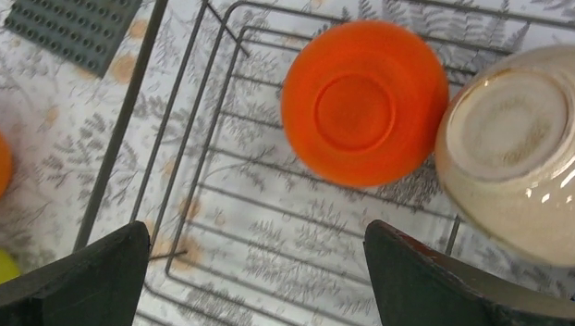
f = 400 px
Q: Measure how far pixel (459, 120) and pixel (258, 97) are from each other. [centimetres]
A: 16.9 centimetres
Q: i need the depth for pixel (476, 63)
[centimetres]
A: 31.2 centimetres
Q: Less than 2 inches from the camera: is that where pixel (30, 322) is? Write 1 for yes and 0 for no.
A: 0
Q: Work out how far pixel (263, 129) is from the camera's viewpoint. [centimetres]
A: 33.3 centimetres
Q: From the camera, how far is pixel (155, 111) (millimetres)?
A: 352 millimetres
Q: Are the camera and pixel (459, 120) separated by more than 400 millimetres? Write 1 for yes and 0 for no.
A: 0
